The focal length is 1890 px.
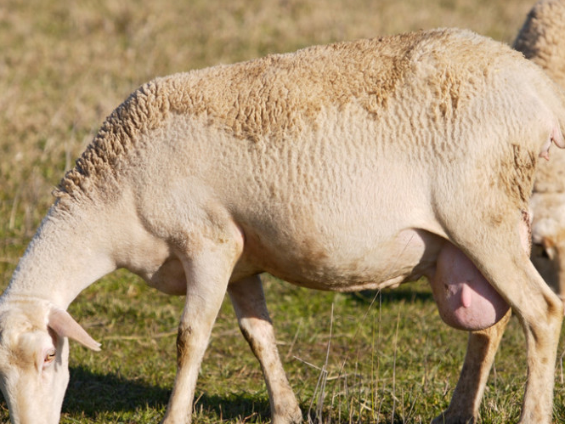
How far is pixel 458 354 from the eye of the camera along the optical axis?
11.7m

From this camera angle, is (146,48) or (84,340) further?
(146,48)

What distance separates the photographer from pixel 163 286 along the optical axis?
9253 millimetres

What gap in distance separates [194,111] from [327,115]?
681mm

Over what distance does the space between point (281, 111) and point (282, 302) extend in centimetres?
511

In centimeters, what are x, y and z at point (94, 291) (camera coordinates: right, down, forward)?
(-135, 57, 1354)

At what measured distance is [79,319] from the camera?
12.6 m

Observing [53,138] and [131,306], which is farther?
[53,138]

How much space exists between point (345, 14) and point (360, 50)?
17000 millimetres

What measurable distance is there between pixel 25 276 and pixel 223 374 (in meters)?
2.69

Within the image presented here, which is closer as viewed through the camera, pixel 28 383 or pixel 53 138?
pixel 28 383

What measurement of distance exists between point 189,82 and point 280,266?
101cm

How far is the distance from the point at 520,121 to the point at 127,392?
3373 millimetres

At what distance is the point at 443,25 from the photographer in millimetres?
25448

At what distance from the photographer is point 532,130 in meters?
8.35

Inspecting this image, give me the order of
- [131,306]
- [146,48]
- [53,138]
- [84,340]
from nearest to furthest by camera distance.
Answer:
[84,340] < [131,306] < [53,138] < [146,48]

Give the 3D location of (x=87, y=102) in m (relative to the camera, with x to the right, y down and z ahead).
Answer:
(-2.05, -1.15, 19.88)

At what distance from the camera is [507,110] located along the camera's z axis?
8321 mm

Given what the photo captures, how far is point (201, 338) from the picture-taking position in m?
8.79

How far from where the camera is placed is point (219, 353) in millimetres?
11934

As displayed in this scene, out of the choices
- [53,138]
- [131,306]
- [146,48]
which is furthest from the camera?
[146,48]

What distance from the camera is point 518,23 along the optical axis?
2635 centimetres

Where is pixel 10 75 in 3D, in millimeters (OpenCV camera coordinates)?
(-3030, -1525, 21088)
